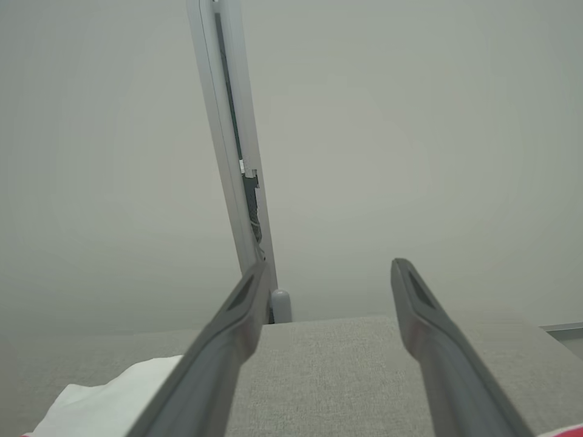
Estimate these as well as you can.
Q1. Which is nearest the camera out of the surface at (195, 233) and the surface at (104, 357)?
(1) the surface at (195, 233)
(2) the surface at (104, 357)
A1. 2

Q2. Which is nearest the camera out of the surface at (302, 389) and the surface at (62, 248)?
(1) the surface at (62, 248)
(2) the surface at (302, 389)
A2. 2

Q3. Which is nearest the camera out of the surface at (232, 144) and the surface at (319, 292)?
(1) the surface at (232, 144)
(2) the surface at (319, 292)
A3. 1

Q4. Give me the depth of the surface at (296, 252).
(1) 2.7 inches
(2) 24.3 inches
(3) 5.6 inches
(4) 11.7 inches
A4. 2

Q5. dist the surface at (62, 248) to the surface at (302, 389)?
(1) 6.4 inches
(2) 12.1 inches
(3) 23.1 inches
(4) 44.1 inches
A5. 3

